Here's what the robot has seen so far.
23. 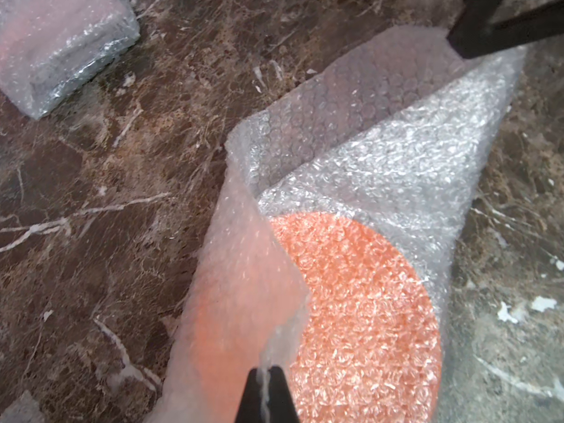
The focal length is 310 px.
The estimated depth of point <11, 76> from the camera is 25.8 cm.
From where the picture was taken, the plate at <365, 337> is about 18.7 cm away.
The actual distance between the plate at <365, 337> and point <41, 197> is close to 28.8 cm.
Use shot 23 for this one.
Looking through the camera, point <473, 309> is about 21.2 cm away.
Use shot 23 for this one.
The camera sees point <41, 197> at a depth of 26.6 cm.
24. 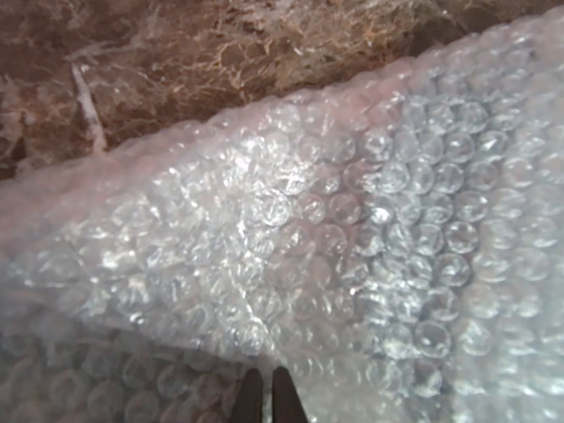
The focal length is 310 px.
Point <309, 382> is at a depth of 10.1 cm.
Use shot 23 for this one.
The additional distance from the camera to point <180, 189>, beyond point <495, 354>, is 5.4 cm.
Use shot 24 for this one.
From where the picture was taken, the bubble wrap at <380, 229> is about 10.5 cm away.
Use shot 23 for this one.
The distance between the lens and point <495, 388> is 19.8 cm.
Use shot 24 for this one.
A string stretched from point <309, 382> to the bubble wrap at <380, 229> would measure 5.2 cm.
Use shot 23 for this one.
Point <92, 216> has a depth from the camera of 25.6 cm.
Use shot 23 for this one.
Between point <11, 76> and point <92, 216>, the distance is 13.8 cm.
